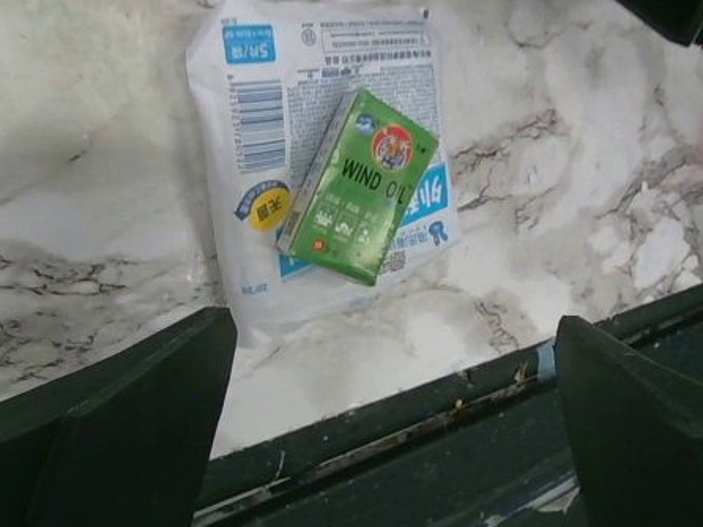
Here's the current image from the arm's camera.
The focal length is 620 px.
**In this image, which is closer: the point at 434,433 or the point at 464,44?**
the point at 464,44

**Who's closer to the camera, the point at 74,470 or the point at 339,384?**
the point at 74,470

**is the point at 699,340 further away than 200 mm from cam
Reply YES or NO.**
YES

**What is the true 3D distance from the point at 74,470 to the point at 33,81, in mm?**
~131 mm

